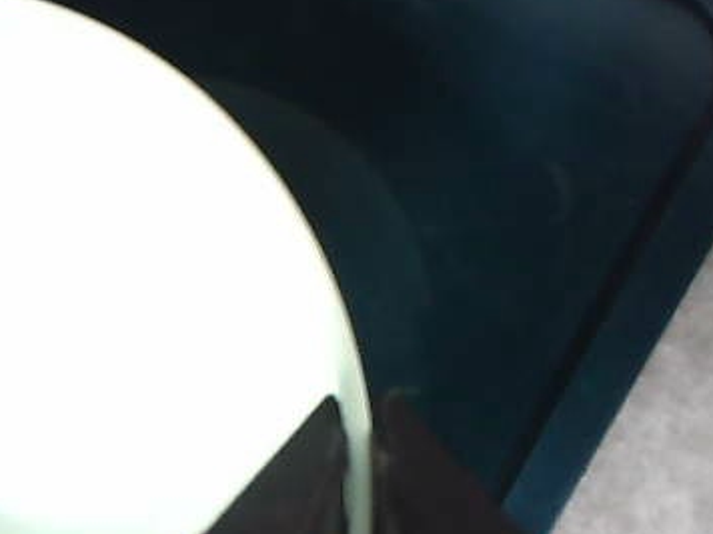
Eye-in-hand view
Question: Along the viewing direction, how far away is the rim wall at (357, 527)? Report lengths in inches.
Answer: ~4.3 in

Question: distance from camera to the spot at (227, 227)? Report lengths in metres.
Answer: ~0.139 m

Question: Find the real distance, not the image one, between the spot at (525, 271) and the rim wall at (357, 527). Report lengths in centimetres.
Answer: ~6.9 cm

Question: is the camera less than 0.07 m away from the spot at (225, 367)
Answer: no

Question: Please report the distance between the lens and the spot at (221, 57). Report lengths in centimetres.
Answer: ~16.8 cm

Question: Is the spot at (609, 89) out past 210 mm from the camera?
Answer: no

